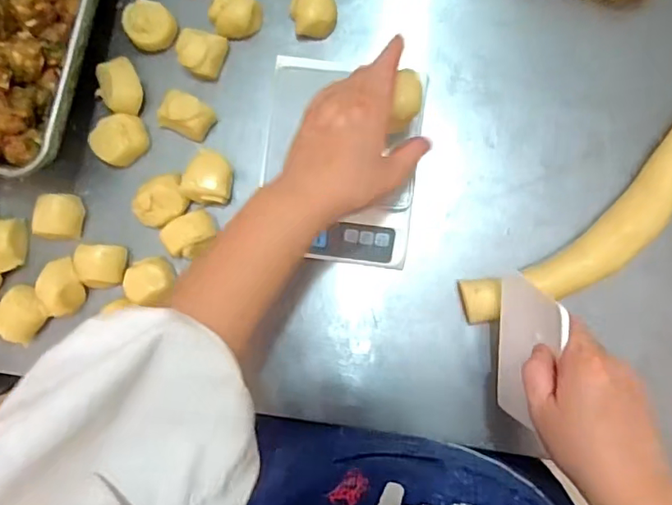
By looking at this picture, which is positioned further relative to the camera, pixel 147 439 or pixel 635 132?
pixel 635 132

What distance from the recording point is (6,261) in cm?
51.6

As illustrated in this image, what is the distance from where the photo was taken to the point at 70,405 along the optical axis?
22.8 centimetres

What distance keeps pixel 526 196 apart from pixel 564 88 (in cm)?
11.9

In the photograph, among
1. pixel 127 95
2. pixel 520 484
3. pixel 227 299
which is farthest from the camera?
pixel 127 95

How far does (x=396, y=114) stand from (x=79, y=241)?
33.2 cm

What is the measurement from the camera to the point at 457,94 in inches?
20.73

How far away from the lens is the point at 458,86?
20.76 inches

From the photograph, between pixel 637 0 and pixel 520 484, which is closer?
pixel 520 484

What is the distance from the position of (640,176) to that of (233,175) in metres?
0.395

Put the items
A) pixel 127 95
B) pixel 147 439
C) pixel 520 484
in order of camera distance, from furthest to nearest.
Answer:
pixel 127 95, pixel 520 484, pixel 147 439

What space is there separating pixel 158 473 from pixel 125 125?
1.163 feet

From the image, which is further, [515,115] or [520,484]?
[515,115]

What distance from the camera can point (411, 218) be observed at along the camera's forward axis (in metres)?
0.518

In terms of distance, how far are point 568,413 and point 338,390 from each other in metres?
0.228

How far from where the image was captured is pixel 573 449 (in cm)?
35.6

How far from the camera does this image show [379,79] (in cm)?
39.9

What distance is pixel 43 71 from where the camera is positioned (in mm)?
480

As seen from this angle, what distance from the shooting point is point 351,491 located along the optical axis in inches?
14.08

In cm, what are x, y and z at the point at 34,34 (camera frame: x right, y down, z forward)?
(-27.0, -19.5, 47.3)

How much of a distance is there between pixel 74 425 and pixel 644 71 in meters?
0.577

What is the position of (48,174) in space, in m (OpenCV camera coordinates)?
(-0.290, -0.078, 0.537)

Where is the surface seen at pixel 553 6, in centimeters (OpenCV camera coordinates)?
(21.8, -24.6, 52.9)
